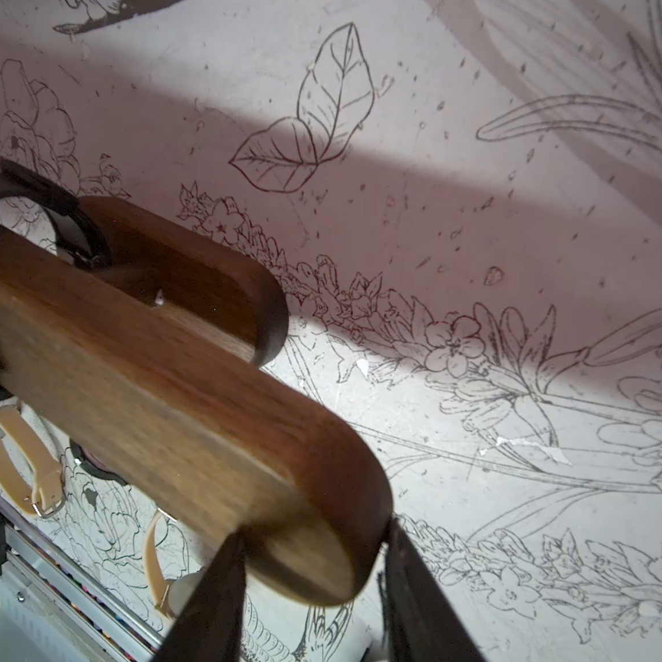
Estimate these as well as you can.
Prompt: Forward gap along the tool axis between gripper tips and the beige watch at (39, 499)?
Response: 5.2 inches.

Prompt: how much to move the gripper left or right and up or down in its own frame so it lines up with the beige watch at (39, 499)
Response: Left: 7.7 inches, down: 5.2 inches.

